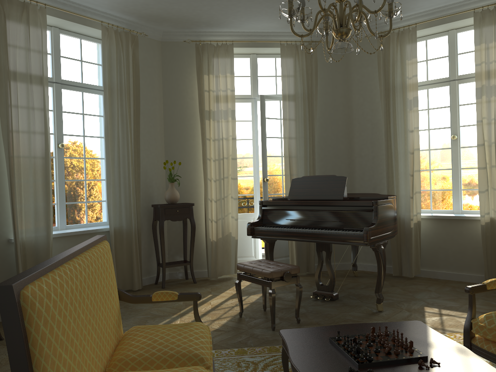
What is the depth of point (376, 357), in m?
2.200
